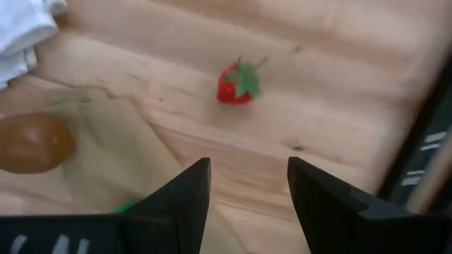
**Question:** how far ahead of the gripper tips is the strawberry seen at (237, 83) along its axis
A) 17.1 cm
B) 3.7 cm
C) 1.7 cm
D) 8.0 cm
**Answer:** D

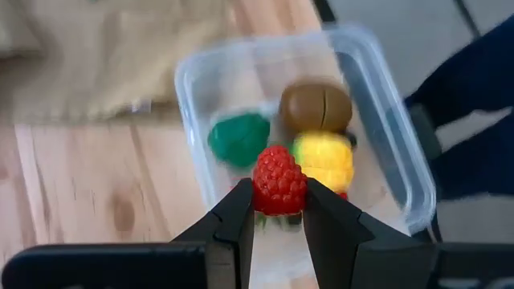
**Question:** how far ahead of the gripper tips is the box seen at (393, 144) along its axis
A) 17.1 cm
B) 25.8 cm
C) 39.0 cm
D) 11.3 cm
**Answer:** D

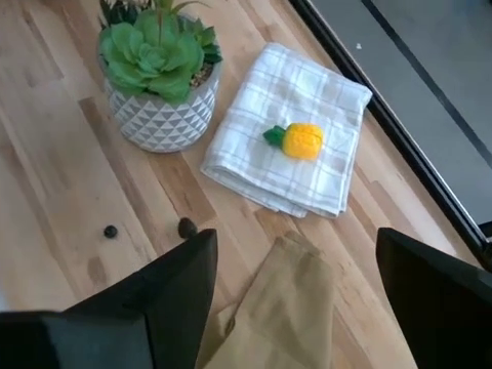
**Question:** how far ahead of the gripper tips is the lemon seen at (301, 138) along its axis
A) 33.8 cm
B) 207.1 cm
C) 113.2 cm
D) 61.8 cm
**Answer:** A

